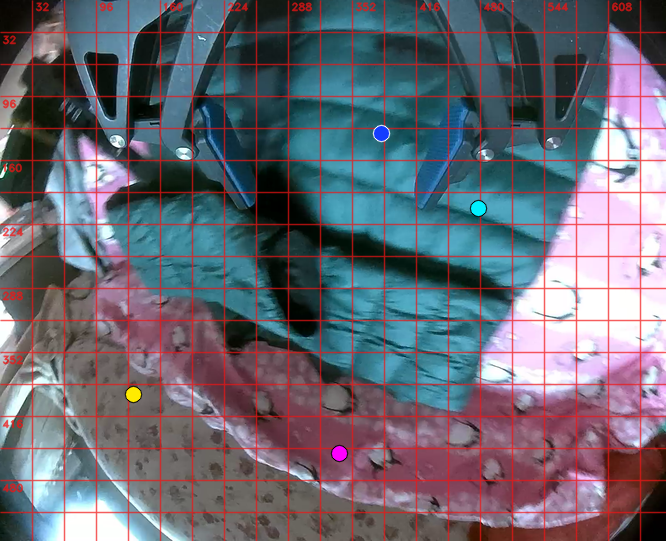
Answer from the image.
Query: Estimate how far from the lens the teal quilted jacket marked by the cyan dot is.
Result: About 0.140m
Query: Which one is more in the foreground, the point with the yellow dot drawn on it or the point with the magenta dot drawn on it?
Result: The point with the magenta dot drawn on it
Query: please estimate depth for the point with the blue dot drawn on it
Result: About 0.139m
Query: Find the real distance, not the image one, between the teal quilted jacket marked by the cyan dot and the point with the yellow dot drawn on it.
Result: About 0.621m
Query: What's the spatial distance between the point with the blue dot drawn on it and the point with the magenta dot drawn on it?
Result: About 0.366m
